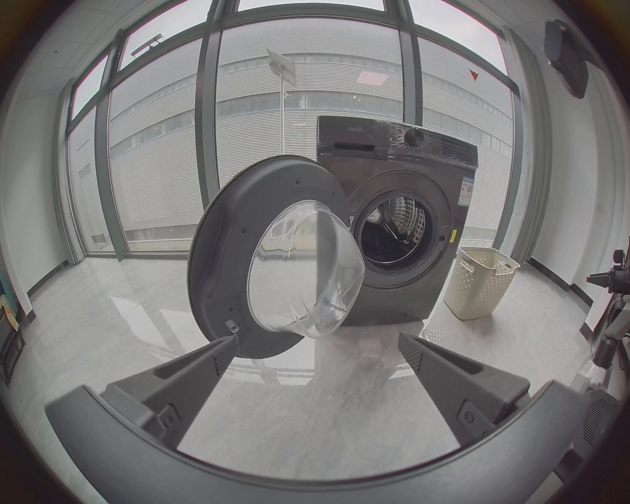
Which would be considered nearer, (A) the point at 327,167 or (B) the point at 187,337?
(A) the point at 327,167

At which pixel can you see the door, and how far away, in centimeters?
[223,263], 21.1 centimeters

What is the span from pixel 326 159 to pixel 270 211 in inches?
12.09

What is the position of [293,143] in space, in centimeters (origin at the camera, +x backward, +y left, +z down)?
(-106.4, 14.3, -75.0)

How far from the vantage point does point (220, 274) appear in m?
0.211

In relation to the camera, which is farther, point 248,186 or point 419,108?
point 419,108

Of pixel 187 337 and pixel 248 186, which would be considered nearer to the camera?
pixel 248 186

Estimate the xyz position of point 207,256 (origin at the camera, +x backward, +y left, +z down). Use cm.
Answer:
(-20.3, 14.1, 0.7)

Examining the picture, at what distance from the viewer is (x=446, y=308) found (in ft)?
2.705

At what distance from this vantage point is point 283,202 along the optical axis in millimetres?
265

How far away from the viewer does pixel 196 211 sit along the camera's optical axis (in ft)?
4.051

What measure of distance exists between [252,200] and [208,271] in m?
0.112

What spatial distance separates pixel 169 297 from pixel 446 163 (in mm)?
1567

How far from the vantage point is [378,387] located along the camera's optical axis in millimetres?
495

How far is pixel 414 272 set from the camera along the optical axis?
626 mm

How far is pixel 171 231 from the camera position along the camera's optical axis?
51.85 inches

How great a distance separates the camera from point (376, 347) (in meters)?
0.655

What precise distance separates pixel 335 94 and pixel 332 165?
0.943 m
